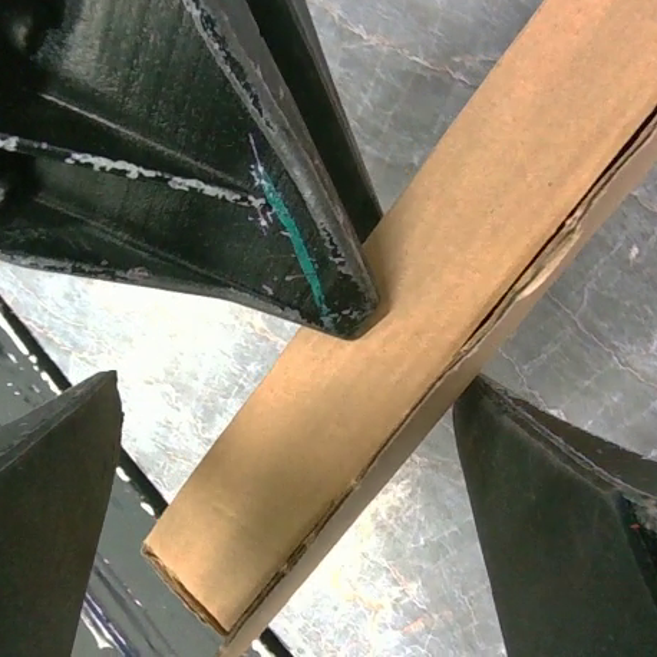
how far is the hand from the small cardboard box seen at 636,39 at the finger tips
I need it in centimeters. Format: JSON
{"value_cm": 10.1}
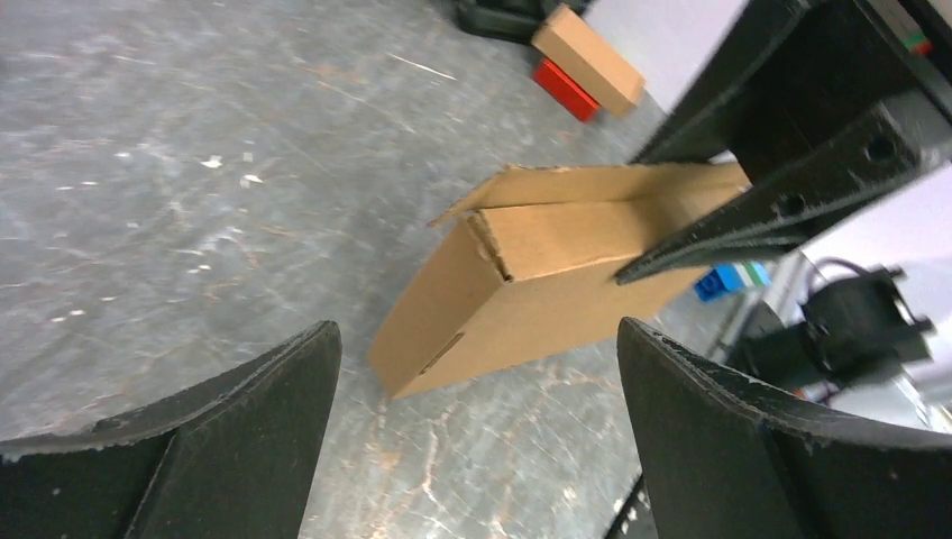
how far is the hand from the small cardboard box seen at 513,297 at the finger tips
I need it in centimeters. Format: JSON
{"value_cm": 3.8}
